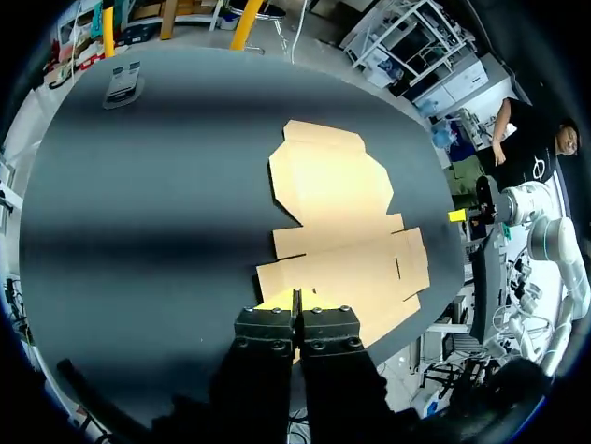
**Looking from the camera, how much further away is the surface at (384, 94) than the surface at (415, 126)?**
About 1747 mm.

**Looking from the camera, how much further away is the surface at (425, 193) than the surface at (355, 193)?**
About 143 mm.

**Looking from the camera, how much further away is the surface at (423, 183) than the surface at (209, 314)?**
About 290 mm.

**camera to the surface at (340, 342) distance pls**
About 68 mm.

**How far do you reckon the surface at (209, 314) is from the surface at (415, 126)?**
About 840 mm.

